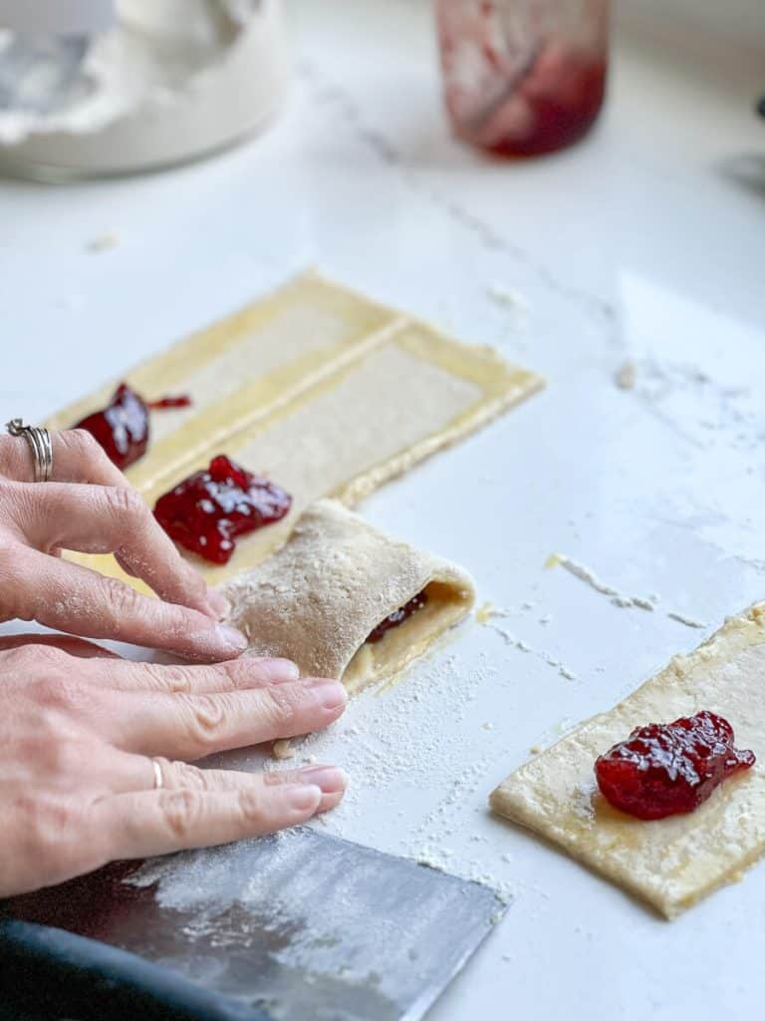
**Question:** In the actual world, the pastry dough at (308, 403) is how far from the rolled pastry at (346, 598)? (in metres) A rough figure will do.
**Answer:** 0.13 metres

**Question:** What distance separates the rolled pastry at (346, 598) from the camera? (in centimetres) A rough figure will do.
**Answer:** 60 centimetres

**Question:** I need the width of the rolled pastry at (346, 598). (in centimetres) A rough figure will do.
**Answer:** 7 centimetres

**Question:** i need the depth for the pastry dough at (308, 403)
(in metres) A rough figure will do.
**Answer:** 0.71 metres

